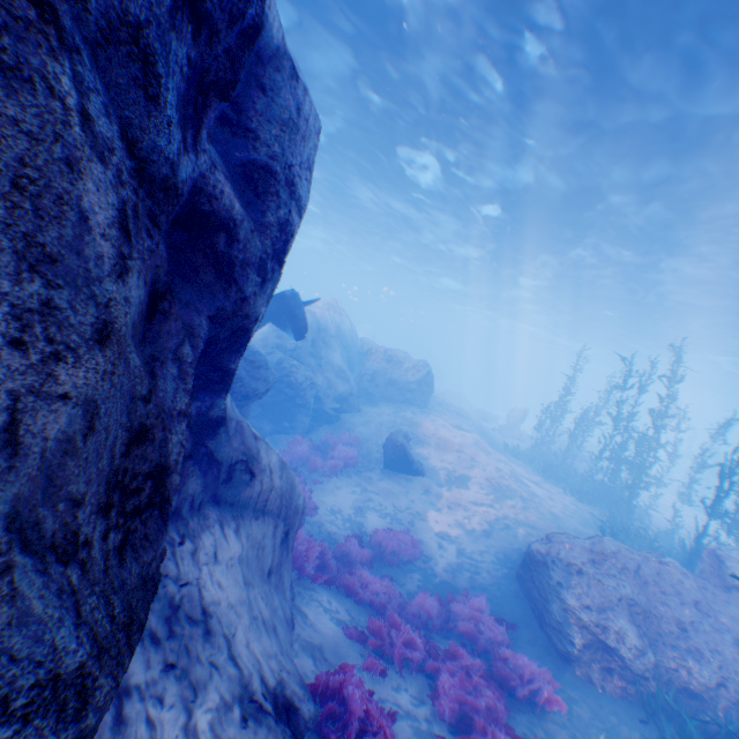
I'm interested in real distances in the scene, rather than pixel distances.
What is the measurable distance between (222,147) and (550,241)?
22.8 meters

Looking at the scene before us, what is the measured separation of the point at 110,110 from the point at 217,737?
4377 mm

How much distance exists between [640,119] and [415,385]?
14.6 m

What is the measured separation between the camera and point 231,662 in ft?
11.9

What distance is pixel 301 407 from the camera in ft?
56.3

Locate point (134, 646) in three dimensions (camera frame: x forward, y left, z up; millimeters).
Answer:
(1696, 1079, -1270)

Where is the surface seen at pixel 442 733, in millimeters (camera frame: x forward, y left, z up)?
(5414, -1074, -5338)

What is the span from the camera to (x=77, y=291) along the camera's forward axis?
1.51 meters

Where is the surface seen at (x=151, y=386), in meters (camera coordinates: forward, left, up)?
(2.03, 1.19, -0.09)

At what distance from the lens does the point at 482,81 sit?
12070 millimetres

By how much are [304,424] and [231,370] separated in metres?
12.6

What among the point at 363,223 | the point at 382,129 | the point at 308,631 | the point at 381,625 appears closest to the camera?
the point at 308,631

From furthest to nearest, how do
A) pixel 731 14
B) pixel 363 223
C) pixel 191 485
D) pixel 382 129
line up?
1. pixel 363 223
2. pixel 382 129
3. pixel 731 14
4. pixel 191 485

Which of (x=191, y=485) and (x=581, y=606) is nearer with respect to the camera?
(x=191, y=485)

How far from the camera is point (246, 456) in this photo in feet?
17.9

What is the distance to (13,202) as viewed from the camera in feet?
4.29

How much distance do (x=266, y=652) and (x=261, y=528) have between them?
5.58 feet

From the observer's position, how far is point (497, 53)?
10.9 meters

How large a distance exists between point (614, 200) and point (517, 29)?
8826mm

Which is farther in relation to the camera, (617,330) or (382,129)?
(617,330)

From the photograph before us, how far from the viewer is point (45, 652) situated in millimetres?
1189

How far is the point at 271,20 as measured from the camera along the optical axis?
3047mm

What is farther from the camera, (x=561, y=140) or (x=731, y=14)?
(x=561, y=140)
